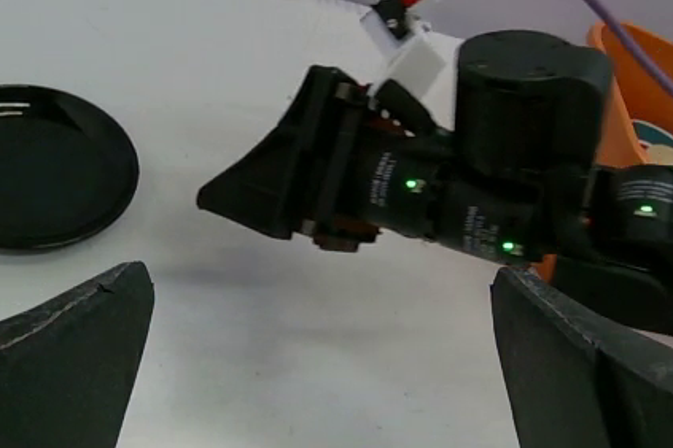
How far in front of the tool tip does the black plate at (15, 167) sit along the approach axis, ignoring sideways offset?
22.3 cm

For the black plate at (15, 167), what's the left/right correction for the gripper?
left 23.1 cm

